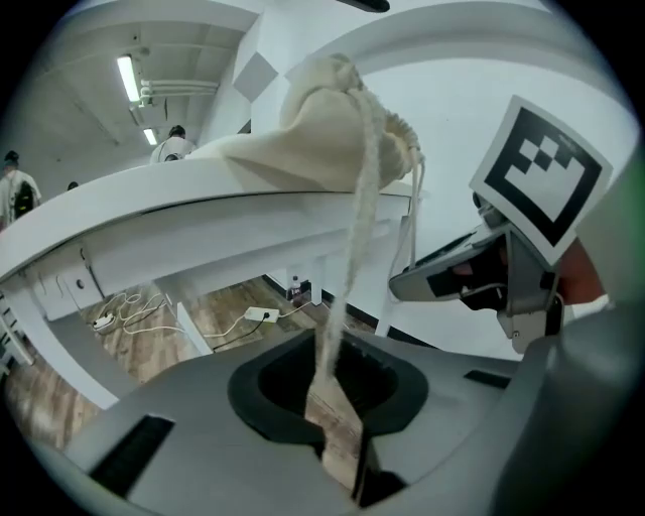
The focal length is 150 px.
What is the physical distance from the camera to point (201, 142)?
116.57 inches

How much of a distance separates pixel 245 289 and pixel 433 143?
5.181 feet

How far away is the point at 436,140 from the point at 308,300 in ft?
3.964

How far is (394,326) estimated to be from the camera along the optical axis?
79.1 centimetres

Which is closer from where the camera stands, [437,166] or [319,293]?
[437,166]

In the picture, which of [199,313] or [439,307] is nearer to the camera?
[439,307]

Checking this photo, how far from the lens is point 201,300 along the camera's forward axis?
110.8 centimetres

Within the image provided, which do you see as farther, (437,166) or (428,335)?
(428,335)

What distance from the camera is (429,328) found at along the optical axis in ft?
2.115

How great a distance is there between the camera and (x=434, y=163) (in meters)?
0.440

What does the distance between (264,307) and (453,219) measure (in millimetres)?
1240

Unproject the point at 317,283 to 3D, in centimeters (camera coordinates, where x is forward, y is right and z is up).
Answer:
(107.9, -3.0, -21.3)

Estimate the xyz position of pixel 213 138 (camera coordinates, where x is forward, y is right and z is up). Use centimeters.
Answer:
(200.0, -196.2, 208.6)

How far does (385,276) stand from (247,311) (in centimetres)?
96.3

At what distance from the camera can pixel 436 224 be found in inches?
19.83

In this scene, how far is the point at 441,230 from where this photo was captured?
49.5 centimetres

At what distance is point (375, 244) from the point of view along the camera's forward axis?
2.410 ft

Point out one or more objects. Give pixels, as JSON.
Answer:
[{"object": "bag", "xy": [313, 132]}]
